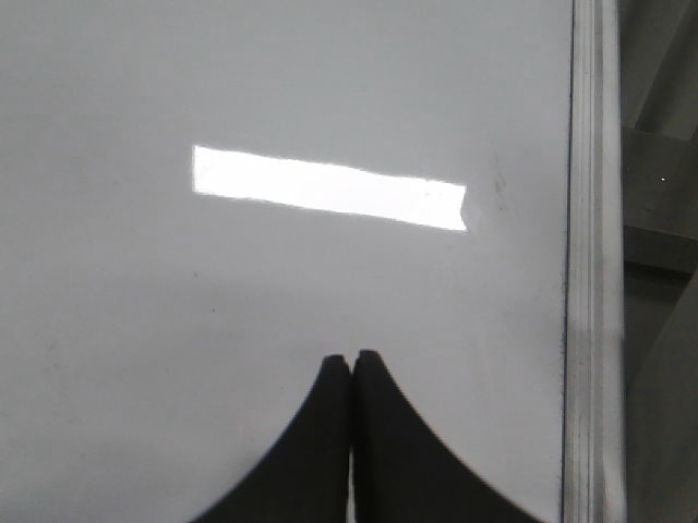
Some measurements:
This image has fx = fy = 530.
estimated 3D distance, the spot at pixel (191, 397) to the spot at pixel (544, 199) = 5.7 in
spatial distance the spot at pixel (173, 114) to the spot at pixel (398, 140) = 3.2 in
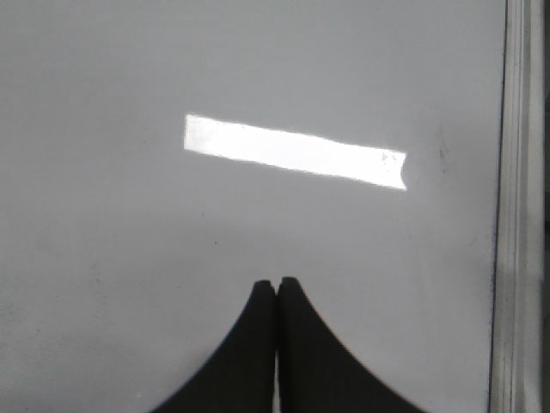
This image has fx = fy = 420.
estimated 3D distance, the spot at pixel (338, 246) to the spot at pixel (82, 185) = 4.3 in
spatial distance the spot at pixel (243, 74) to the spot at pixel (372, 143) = 2.7 in
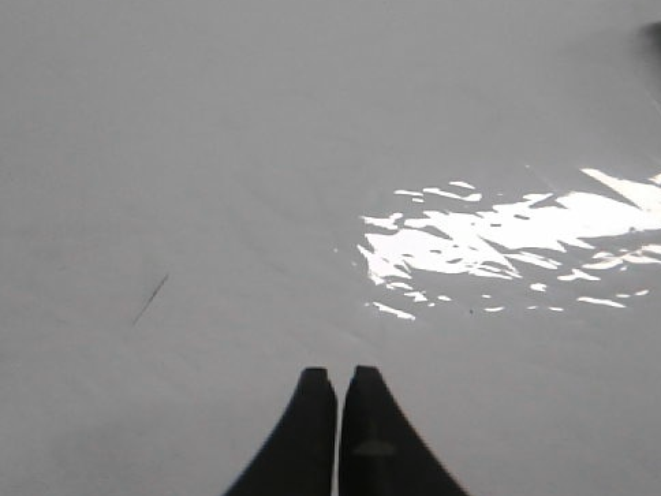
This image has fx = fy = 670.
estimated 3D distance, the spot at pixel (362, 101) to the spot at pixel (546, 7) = 3.1 in
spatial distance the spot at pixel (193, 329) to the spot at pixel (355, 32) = 4.9 in
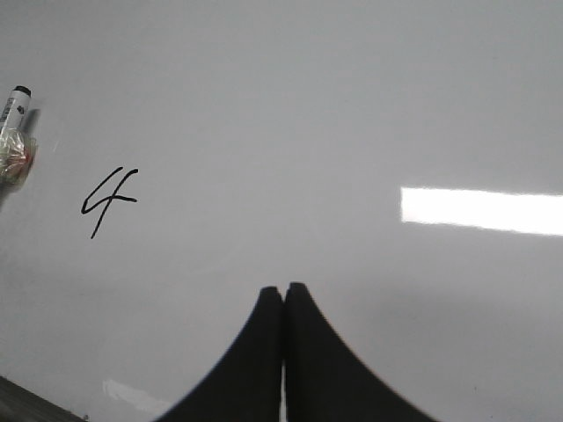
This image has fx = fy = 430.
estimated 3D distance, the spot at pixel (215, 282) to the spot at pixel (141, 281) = 2.3 in
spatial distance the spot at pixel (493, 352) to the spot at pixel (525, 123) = 5.0 in
